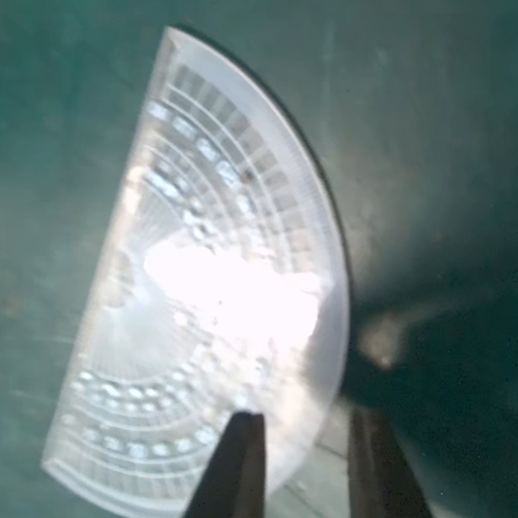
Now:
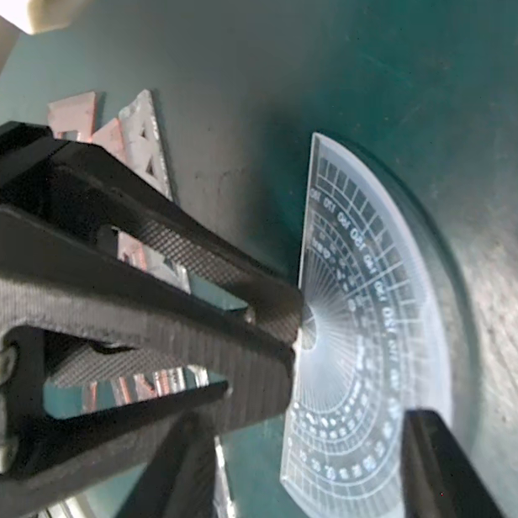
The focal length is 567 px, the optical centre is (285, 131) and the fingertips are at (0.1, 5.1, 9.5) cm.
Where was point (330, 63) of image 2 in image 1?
out of view
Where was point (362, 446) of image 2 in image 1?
[196, 417]
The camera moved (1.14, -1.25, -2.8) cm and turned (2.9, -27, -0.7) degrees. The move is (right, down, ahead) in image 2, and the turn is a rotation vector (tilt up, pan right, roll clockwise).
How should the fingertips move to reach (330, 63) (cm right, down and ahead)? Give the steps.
Same point in image 1: out of view, so can't triangulate
Estimated depth ≈ 15.3 cm
Right of the camera = (x − centre x) × depth / focal length = (330 − 285) × 15.3 / 567 = 1.2 cm
Down from the camera = (y − centre y) × depth / focal length = (63 − 131) × 15.3 / 567 = -1.8 cm
Offset = (right, down, depth) − fingertips = (1.2, -1.8, 15.3) − (0.1, 5.1, 9.5) = (1.1, -6.9, 5.8) cm
Between the fingers? no
